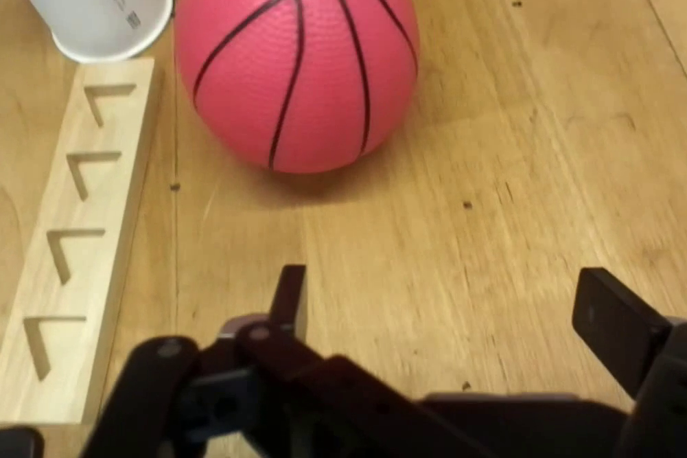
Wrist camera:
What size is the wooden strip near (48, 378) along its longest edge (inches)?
Approx. 8.5 inches.
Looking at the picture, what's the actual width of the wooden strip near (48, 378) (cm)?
Approx. 5.7 centimeters.
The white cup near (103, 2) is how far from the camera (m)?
Approx. 0.318 meters.
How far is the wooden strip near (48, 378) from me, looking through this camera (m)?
Approx. 0.254 meters.
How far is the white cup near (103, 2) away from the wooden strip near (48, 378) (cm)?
Approx. 22.6 centimeters.
